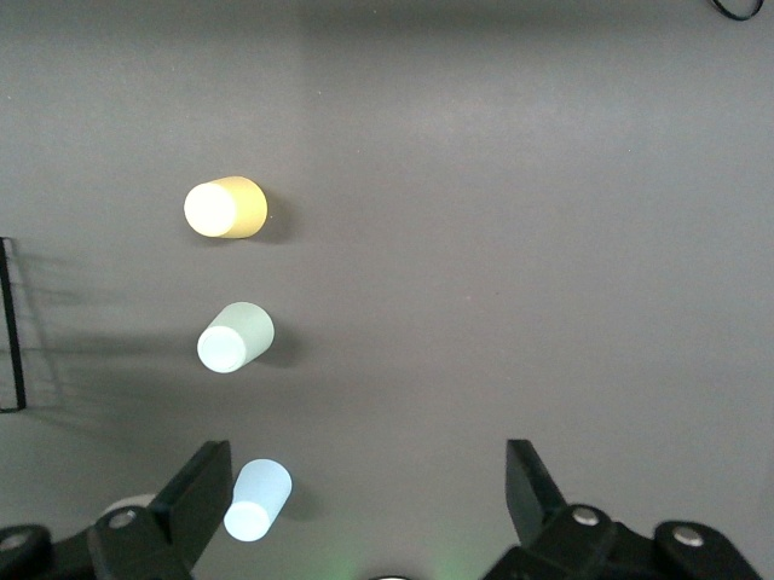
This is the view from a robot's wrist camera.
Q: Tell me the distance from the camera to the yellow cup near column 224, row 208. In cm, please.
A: 49.7 centimetres
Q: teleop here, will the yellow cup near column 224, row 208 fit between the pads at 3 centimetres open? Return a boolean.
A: false
